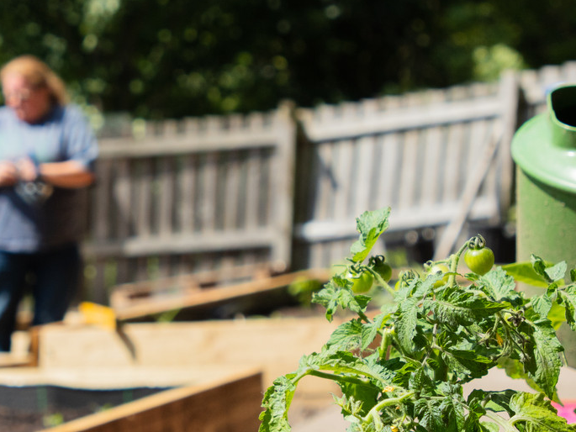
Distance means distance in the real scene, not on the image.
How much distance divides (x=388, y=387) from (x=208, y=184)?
745cm

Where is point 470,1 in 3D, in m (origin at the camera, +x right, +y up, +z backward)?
(2.43, 2.91, -15.47)

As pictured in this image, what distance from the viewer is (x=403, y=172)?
796 centimetres

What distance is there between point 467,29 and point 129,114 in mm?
5447

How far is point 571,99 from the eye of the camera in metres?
1.74

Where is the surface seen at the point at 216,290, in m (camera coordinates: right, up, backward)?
(-0.43, -0.45, -6.56)

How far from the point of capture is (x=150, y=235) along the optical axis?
878 centimetres

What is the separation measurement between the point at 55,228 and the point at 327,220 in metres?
3.39

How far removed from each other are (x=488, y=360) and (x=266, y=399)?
0.23m

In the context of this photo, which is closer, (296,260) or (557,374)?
(557,374)

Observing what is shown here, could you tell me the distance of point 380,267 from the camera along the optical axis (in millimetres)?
1187

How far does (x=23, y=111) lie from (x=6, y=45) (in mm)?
8206

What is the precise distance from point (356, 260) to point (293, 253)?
708 centimetres

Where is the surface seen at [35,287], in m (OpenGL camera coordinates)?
(-1.26, -0.35, -5.31)

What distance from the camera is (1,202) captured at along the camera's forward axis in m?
5.09

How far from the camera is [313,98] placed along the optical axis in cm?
1488

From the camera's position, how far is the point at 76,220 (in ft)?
17.3

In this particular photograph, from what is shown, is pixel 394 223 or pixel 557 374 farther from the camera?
pixel 394 223

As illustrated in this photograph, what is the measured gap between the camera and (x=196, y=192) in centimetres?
859

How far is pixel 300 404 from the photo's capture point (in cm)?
507
